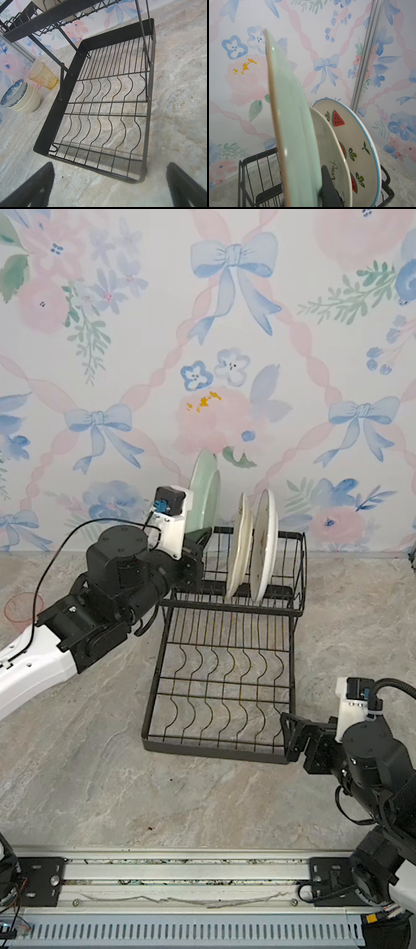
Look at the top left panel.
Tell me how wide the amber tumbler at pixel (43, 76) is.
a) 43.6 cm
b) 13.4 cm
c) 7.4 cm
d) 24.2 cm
c
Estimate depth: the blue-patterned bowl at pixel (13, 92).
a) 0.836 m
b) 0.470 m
b
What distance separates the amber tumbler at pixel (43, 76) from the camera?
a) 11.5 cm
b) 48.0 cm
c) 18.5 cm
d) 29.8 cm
b
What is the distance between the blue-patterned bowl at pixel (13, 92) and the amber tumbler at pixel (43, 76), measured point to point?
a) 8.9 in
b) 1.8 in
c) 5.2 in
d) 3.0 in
c
